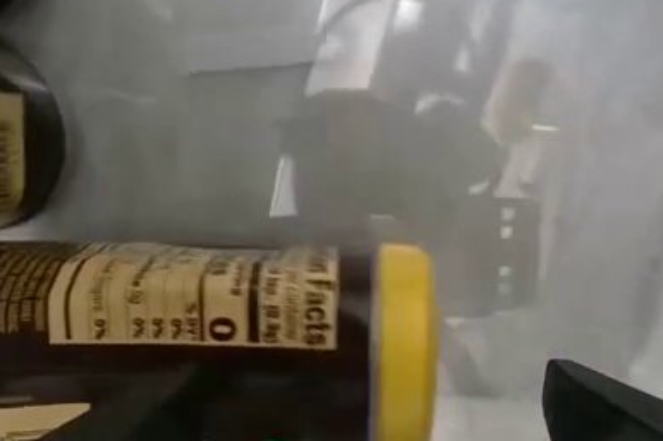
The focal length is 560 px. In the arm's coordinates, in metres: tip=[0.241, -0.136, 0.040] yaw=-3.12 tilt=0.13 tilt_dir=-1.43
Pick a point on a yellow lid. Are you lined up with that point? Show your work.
Yellow lid: pixel (404, 349)
Where the gripper would land: (381, 388)
Error right in the image ≈ 0.005 m
Error up in the image ≈ 0.008 m
Image right, in the arm's axes = (cos(yaw), sin(yaw)) = (cos(-3.12), sin(-3.12)) = (-1.000, -0.022)
Image up, in the arm's axes = (-sin(yaw), cos(yaw)) = (0.022, -1.000)
Move = error right · image right + error up · image up = 0.005 · (-1.000, -0.022) + 0.008 · (0.022, -1.000) = (-0.005, -0.008) m
Goal = tip + move = (0.241, -0.136) + (-0.005, -0.008) = (0.236, -0.144) m
Distance to move = √((-0.005)² + (-0.008)²) = 0.009 m
Lined up (within 0.02 m)? 0.009 < 0.02, so yes
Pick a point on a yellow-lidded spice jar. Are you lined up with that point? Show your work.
Yellow-lidded spice jar: pixel (157, 349)
Where the gripper would land: (381, 388)
Error right in the image ≈ -0.044 m
Error up in the image ≈ 0.008 m
Image right, in the arm's axes = (cos(yaw), sin(yaw)) = (cos(-3.12), sin(-3.12)) = (-1.000, -0.022)
Image up, in the arm's axes = (-sin(yaw), cos(yaw)) = (0.022, -1.000)
Move = error right · image right + error up · image up = -0.044 · (-1.000, -0.022) + 0.008 · (0.022, -1.000) = (0.044, -0.007) m
Goal = tip + move = (0.241, -0.136) + (0.044, -0.007) = (0.285, -0.143) m
Distance to move = √(0.044² + (-0.007)²) = 0.045 m
Lined up (within 0.02 m)? 0.045 ≥ 0.02, so no
